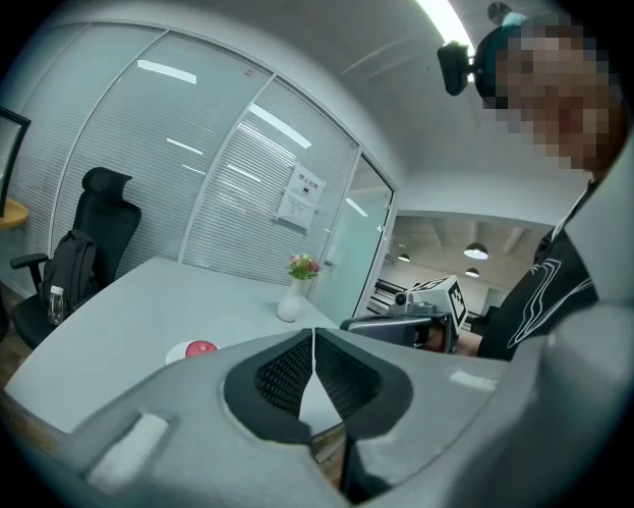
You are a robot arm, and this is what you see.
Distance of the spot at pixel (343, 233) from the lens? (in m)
From where the picture was taken, the spot at pixel (343, 233) is about 1.651 m away.
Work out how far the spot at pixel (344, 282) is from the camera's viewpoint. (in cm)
The spot at pixel (344, 282) is at a depth of 181.9 cm.
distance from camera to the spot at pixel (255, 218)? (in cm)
Looking through the camera, the spot at pixel (255, 218) is about 106.0 cm away.
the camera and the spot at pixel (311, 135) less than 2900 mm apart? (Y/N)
Y
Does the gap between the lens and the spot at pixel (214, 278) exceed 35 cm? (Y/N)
Y
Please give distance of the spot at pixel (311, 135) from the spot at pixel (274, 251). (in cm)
The straight-line distance between the spot at pixel (311, 135) and the spot at pixel (274, 251) is 108.4 cm.
